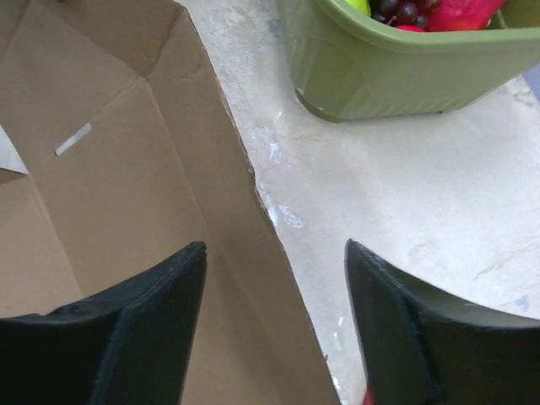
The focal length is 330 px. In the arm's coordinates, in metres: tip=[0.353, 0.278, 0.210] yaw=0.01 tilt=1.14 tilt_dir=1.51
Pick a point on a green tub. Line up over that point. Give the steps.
Green tub: at (359, 67)
Going straight down, the gripper lands at: (246, 273)
Error right in the picture ≈ 0.078 m
Error up in the picture ≈ 0.154 m
Picture right, in the arm's axes = (cos(yaw), sin(yaw)) = (cos(0.01), sin(0.01)) = (1.000, 0.010)
Picture up, in the arm's axes = (-sin(yaw), cos(yaw)) = (-0.010, 1.000)
Move = error right × picture right + error up × picture up = 0.078 × (1.000, 0.010) + 0.154 × (-0.010, 1.000) = (0.076, 0.155) m
New position = tip + move = (0.353, 0.278) + (0.076, 0.155) = (0.429, 0.433) m
Length of the move = √(0.076² + 0.155²) = 0.173 m
Lined up to begin with (within 0.02 m)? 0.173 ≥ 0.02, so no
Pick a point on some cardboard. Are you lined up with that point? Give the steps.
Cardboard: at (116, 121)
Going straight down, the gripper lands at: (246, 273)
Error right in the picture ≈ -0.077 m
Error up in the picture ≈ 0.061 m
Picture right, in the arm's axes = (cos(yaw), sin(yaw)) = (cos(0.01), sin(0.01)) = (1.000, 0.010)
Picture up, in the arm's axes = (-sin(yaw), cos(yaw)) = (-0.010, 1.000)
Move = error right × picture right + error up × picture up = -0.077 × (1.000, 0.010) + 0.061 × (-0.010, 1.000) = (-0.078, 0.060) m
New position = tip + move = (0.353, 0.278) + (-0.078, 0.060) = (0.275, 0.338) m
Length of the move = √((-0.078)² + 0.060²) = 0.098 m
Lined up (within 0.02 m)? 0.098 ≥ 0.02, so no
